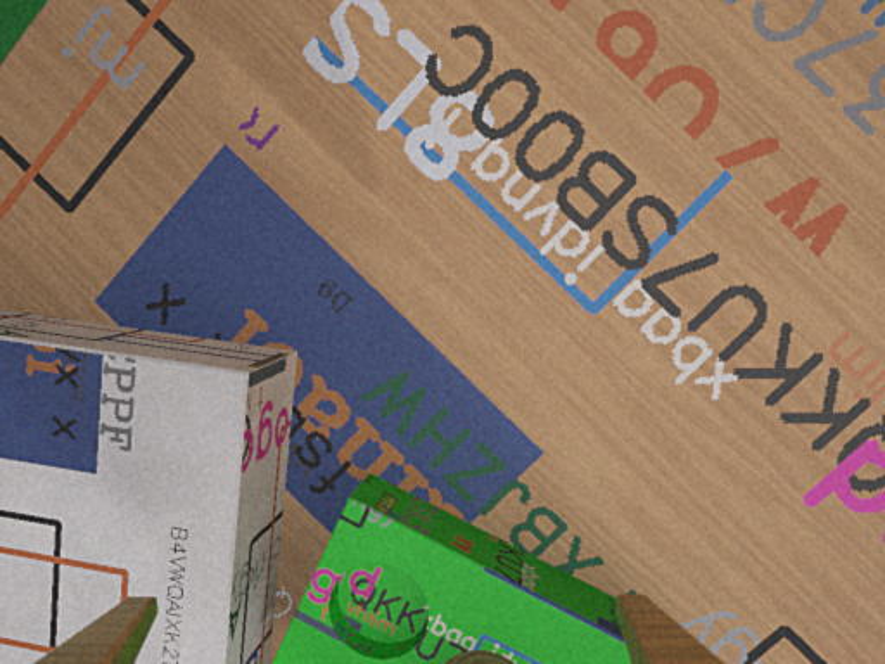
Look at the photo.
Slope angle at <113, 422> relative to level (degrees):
0
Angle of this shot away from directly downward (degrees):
11
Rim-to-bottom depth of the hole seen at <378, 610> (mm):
9
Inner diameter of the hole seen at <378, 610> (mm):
27
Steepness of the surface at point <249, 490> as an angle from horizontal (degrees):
90
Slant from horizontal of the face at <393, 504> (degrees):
90
